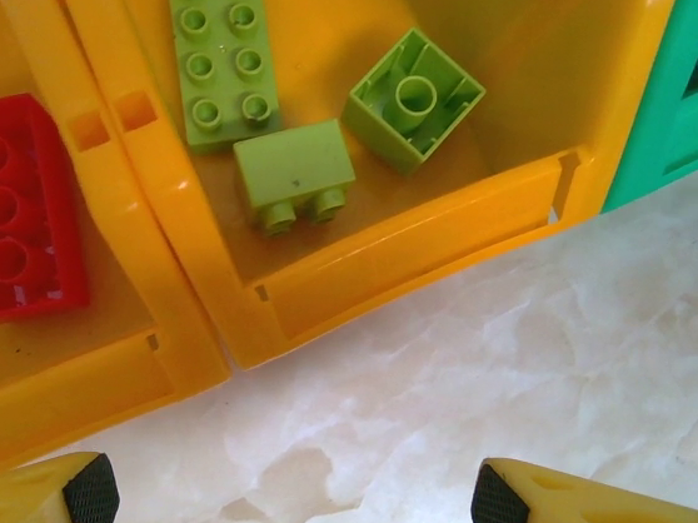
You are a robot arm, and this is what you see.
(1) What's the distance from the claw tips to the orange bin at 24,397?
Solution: about 0.071 meters
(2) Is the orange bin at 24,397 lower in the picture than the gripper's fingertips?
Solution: no
